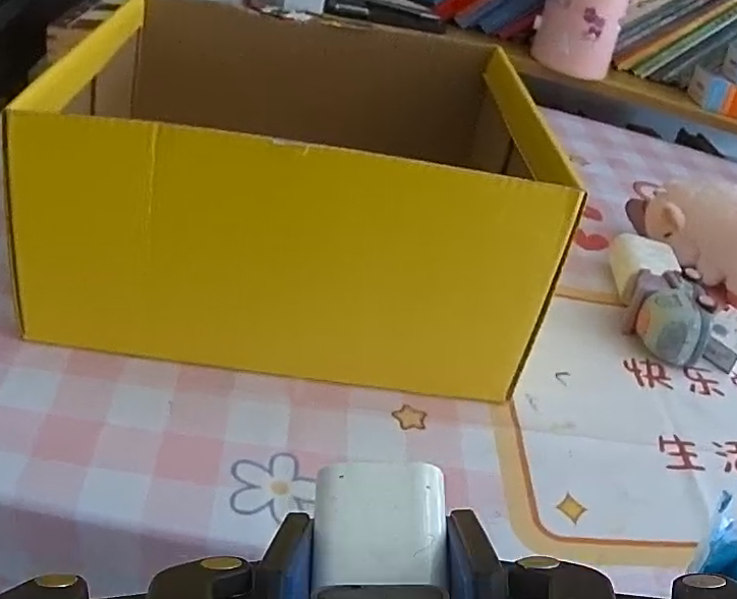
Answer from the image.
depth of the spot at pixel x=179, y=549 = 11 inches
closer to viewer the spot at pixel x=614, y=425 vs the spot at pixel x=710, y=168 = the spot at pixel x=614, y=425
the spot at pixel x=477, y=376 to the spot at pixel x=614, y=425 straight line = 3 inches
measured depth of the spot at pixel x=670, y=411 = 15 inches
the spot at pixel x=670, y=411–the spot at pixel x=179, y=549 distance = 10 inches
